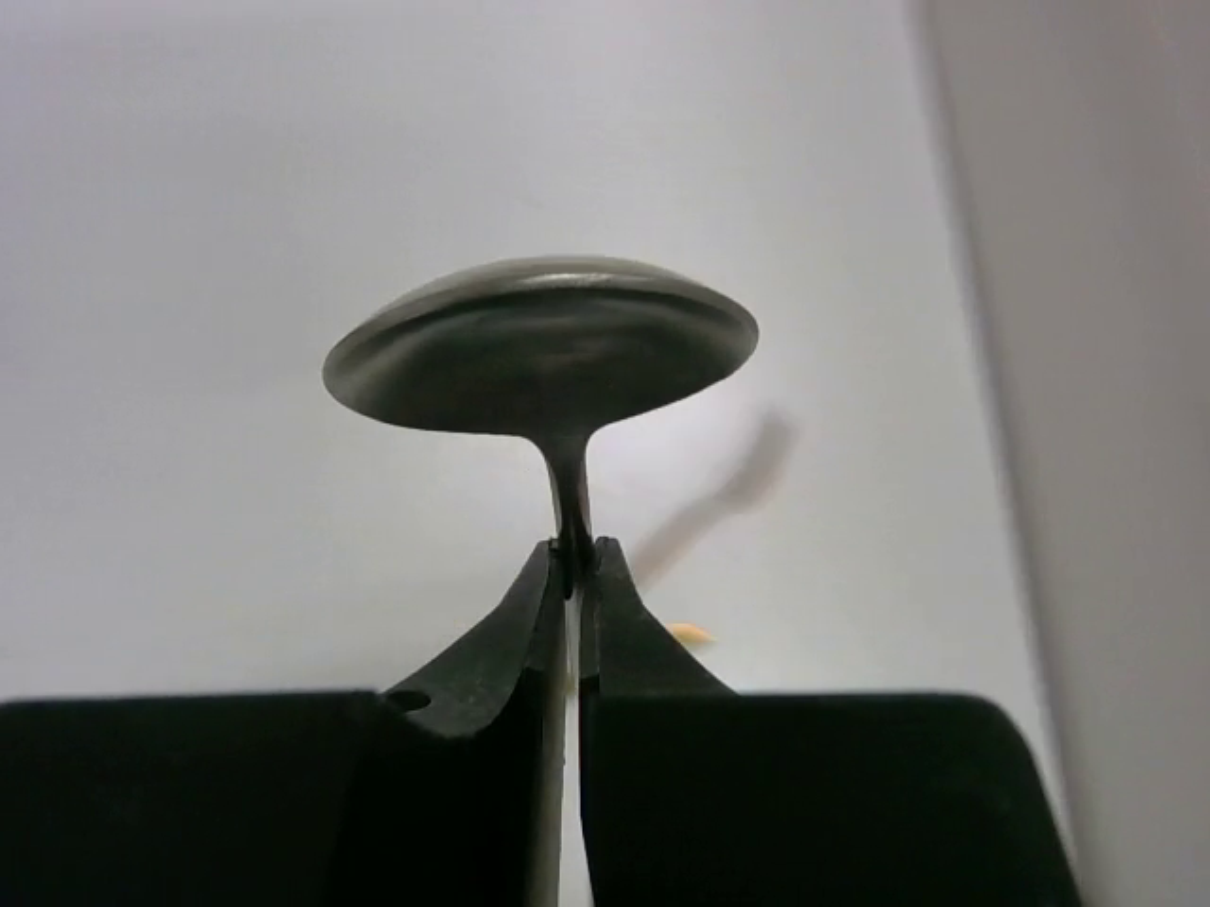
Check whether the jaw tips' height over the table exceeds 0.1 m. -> yes
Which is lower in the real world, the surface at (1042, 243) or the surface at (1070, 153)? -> surface at (1042, 243)
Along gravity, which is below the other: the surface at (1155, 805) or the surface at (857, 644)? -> surface at (857, 644)
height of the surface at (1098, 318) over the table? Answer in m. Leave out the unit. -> 0.075
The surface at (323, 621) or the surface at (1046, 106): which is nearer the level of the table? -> surface at (323, 621)
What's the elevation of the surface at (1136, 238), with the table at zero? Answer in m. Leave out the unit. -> 0.106
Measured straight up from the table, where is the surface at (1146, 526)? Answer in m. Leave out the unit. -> 0.079
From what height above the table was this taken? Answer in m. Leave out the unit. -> 0.414
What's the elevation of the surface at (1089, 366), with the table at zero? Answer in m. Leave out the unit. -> 0.064
